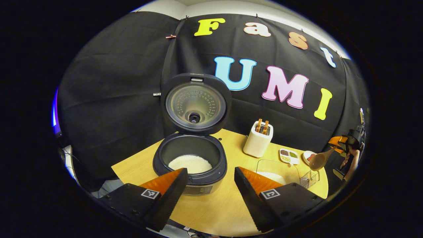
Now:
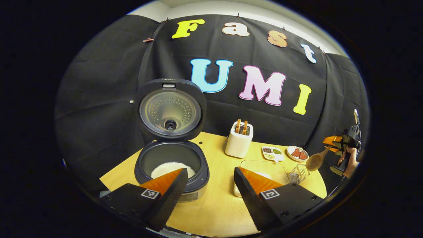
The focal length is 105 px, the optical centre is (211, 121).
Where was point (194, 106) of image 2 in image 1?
[219, 101]
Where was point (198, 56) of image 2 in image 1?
[221, 54]
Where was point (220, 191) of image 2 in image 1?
[233, 187]
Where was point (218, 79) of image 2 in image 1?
[241, 78]
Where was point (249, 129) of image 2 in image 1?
[269, 129]
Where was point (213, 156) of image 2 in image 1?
[231, 153]
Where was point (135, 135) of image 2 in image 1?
[155, 127]
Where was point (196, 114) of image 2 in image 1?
[220, 109]
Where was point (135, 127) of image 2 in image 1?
[156, 119]
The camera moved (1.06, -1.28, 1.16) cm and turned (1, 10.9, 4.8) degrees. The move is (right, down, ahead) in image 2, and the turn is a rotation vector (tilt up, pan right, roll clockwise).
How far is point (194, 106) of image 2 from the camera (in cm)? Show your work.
Same point in image 1: (219, 101)
Lens distortion: small
With the camera's turn undone = (219, 101) rotated by (-1, -10.9, -4.8) degrees = (197, 103)
Parallax in x = 197 - 194 = 3 px, too small to triangulate
Depth by eye ≈ 32.0 cm
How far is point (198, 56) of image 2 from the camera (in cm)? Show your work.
Same point in image 1: (221, 54)
Lens distortion: too large to triangulate
Depth by eye ≈ 68.7 cm
